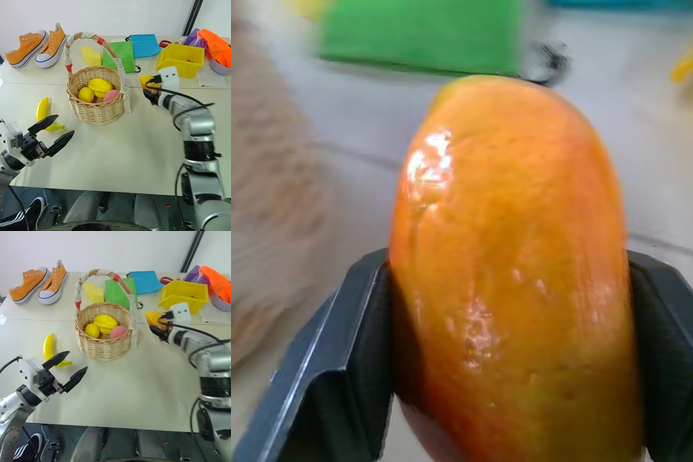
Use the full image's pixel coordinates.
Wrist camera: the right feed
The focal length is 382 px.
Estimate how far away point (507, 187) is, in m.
0.067
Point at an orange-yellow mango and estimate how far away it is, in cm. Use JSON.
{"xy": [512, 261], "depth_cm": 6.3}
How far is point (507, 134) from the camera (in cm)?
7.2
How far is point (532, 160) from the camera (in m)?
0.069
